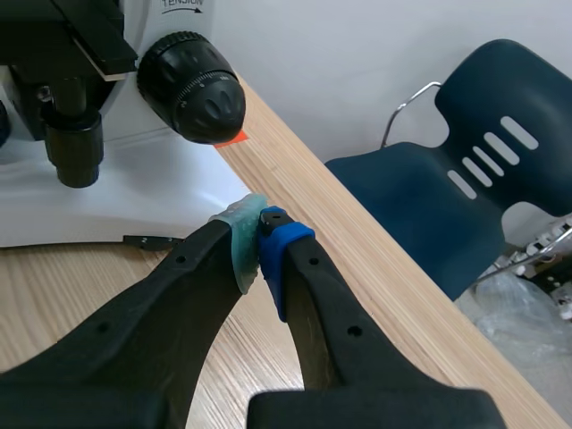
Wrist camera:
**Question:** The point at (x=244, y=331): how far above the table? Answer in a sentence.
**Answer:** Its height is 0.0 centimetres.

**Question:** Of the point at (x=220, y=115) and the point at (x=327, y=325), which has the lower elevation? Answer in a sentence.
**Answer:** It's the point at (x=220, y=115).

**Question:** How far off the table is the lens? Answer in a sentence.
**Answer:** It's 26.3 centimetres up.

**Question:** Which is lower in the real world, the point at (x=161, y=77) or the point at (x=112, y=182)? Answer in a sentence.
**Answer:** The point at (x=112, y=182) is lower.

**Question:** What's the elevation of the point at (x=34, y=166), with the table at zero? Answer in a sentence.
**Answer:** Its height is 7.1 centimetres.

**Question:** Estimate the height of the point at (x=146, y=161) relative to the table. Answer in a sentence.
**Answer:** It's 6.4 centimetres up.

